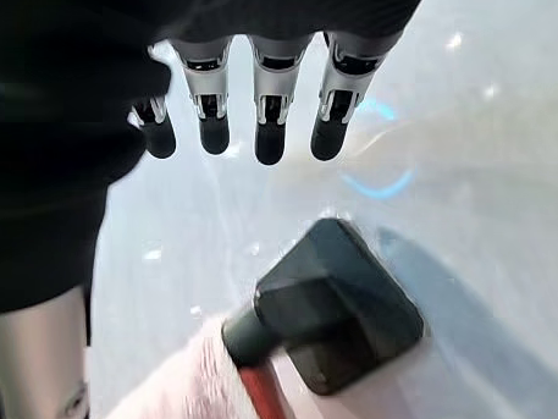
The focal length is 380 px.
Query: I want to know how far point column 127, row 121 is from the camera.
A. 6 cm B. 3 cm
Result: A
Query: I want to know how far point column 269, row 73 is from the camera.
A. 50 cm B. 28 cm C. 87 cm D. 16 cm
Result: D
Query: I want to know how far point column 183, row 56 is from the camera.
A. 12 cm B. 24 cm C. 46 cm D. 6 cm
Result: A
Query: I want to know how far point column 371, row 55 is from the camera.
A. 6 cm B. 12 cm
Result: B
